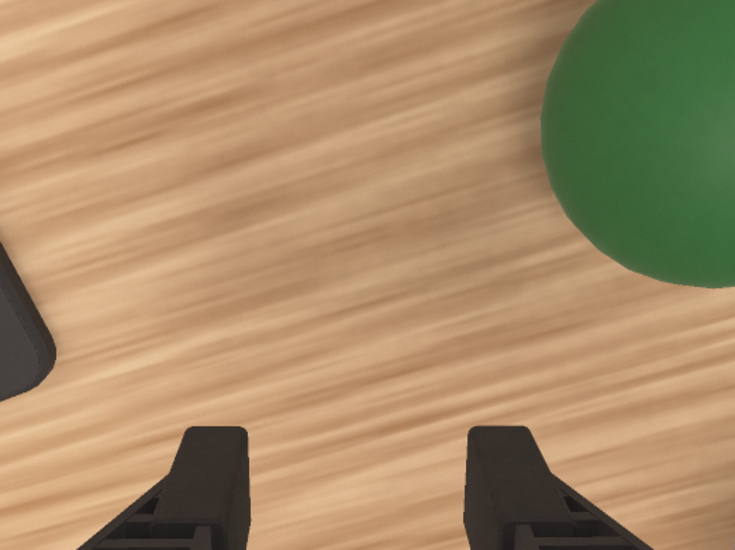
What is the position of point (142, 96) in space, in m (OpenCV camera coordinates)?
(-0.054, -0.043, 0.194)

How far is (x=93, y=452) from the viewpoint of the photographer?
0.22 metres

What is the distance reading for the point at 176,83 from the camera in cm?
19.3

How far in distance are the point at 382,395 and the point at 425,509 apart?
3.7 cm

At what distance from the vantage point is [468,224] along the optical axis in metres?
0.20

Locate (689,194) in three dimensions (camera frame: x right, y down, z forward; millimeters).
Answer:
(54, -14, 138)

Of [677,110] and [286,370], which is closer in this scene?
[677,110]

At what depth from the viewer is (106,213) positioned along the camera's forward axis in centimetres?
20.2

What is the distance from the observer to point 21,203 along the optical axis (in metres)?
0.20

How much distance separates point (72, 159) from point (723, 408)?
0.18 metres

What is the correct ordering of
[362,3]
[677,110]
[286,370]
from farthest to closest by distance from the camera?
[286,370], [362,3], [677,110]

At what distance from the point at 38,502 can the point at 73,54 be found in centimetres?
12.4

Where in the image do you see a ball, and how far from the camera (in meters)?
[683,118], 0.135 meters

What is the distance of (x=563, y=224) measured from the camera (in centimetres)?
20.4

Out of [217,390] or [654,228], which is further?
[217,390]

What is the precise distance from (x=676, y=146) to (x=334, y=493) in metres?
0.14

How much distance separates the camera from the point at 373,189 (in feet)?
0.66

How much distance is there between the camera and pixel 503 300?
20.9 centimetres
